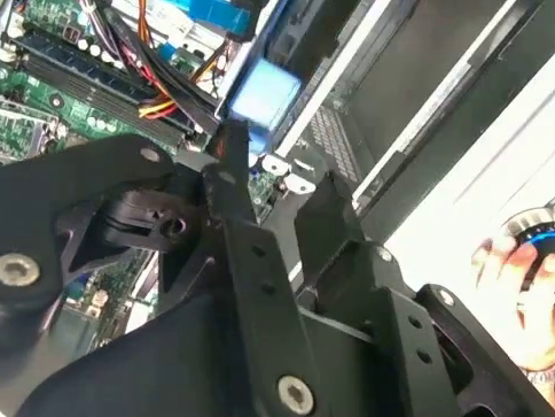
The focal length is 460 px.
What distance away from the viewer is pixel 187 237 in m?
0.107

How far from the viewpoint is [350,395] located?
0.077m

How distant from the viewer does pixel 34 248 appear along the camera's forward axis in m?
0.066

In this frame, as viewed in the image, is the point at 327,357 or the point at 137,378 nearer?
the point at 137,378

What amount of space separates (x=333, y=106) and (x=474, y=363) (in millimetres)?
282

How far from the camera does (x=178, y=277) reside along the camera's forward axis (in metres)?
0.105

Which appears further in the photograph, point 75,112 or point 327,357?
point 75,112

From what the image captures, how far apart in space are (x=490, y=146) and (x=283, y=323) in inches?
14.93

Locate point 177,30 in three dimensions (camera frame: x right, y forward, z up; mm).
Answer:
(-63, 279, 112)

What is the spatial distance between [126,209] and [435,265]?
42.0 cm

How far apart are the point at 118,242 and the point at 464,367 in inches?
3.23

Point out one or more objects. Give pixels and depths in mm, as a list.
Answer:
- round blue-ringed knob (546,237): 415 mm

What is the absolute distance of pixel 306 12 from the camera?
189 millimetres

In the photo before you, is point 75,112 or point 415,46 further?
point 75,112

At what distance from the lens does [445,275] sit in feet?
1.556

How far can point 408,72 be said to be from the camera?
280 millimetres

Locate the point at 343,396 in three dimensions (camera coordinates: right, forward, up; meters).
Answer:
(0.011, 0.076, -0.031)

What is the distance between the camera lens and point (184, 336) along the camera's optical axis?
0.071m
